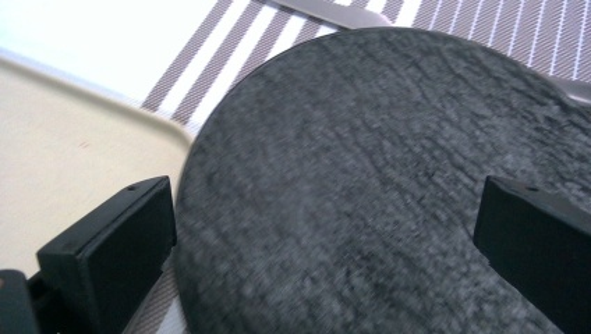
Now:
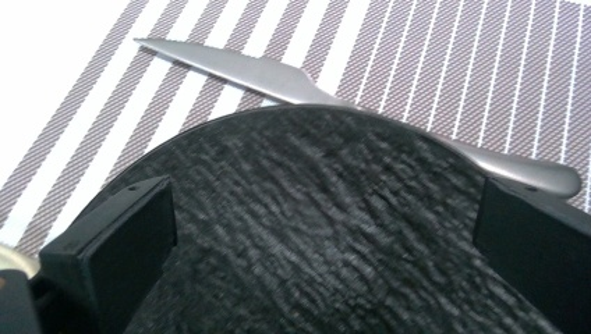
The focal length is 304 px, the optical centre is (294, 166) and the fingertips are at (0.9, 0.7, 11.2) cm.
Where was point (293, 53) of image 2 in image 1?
[374, 2]
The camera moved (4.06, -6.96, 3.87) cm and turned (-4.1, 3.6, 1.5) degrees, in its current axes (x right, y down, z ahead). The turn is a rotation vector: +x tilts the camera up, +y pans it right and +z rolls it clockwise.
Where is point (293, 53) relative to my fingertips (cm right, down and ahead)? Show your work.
In image 1: (374, 2)
Lens distortion: small
With the camera's turn undone = (374, 2) rotated by (4.1, -3.6, -1.5) degrees = (352, -27)
Parallax in y = -27 - 53 = -80 px
Pixels from centre = -27 - 166 = -193 px
Depth = (focal length * move down - pixels from centre * move ahead) / parallax = (304 * (-6.96) - (-193) * 3.87) / (-80) = (-2115.84 - (-746.91)) / (-80) = -1368.93 / (-80) = 17.1 cm
Right of the camera = (x - centre x) * depth / focal length = (293 - 294) * 17.1 / 304 = -0.1 cm
Down from the camera = (y - centre y) * depth / focal length = (53 - 166) * 17.1 / 304 = -6.4 cm
Offset = (right, down, depth) - fingertips = (-0.1, -6.4, 17.1) - (0.9, 0.7, 11.2) = (-1.0, -7.1, 5.9) cm
Would the fingertips close on that exact spot? no
